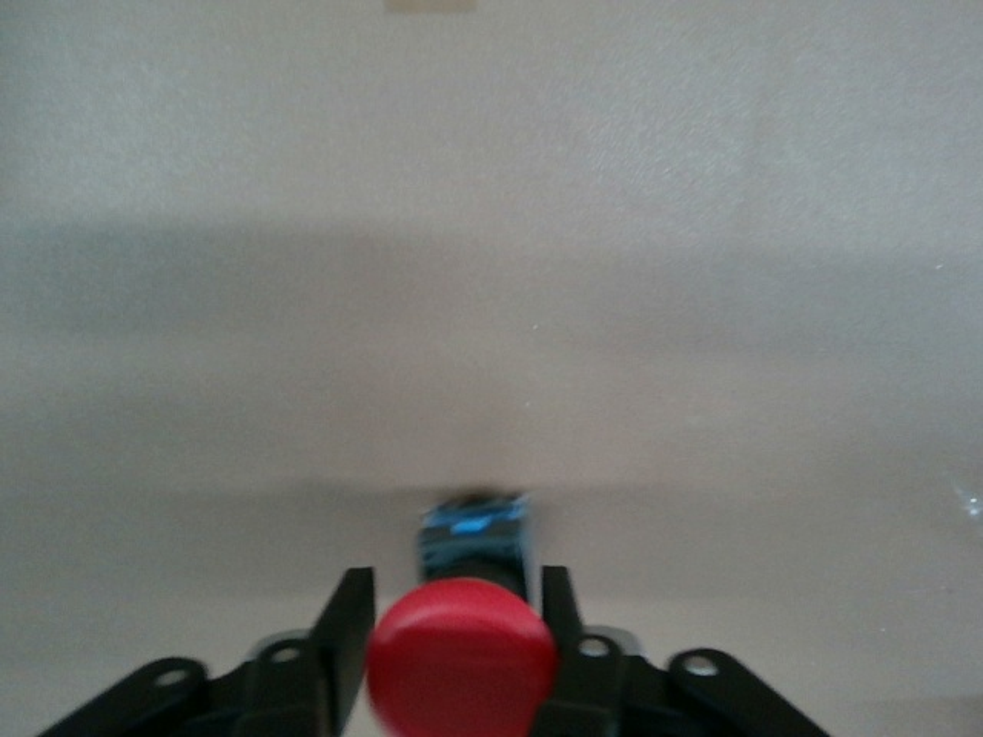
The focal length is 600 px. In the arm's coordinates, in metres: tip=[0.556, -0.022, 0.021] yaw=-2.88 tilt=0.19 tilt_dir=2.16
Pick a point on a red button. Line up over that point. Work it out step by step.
Red button: at (463, 659)
Going straight down, the gripper lands at: (458, 600)
Error right in the image ≈ 0.001 m
Error up in the image ≈ 0.013 m (measured parallel to the ground, though from here the point appears below the landing spot)
Image right, in the arm's axes = (cos(yaw), sin(yaw)) = (cos(-2.88), sin(-2.88)) = (-0.966, -0.259)
Image up, in the arm's axes = (-sin(yaw), cos(yaw)) = (0.259, -0.966)
Move = error right × image right + error up × image up = 0.001 × (-0.966, -0.259) + 0.013 × (0.259, -0.966) = (0.002, -0.013) m
New position = tip + move = (0.556, -0.022) + (0.002, -0.013) = (0.558, -0.035) m
Length of the move = √(0.002² + (-0.013)²) = 0.013 m
Lined up before moving (within 0.02 m)? 0.013 < 0.02, so yes
